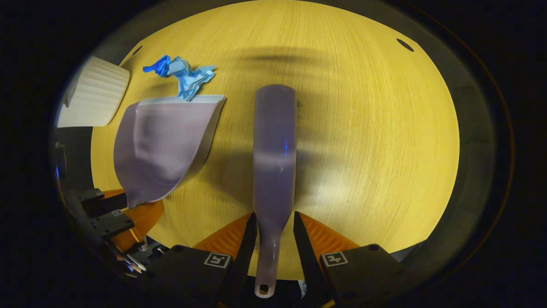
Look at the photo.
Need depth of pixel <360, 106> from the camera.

approximately 5.9 inches

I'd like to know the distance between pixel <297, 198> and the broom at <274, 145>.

approximately 3.5 inches

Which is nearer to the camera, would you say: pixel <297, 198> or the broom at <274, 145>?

the broom at <274, 145>

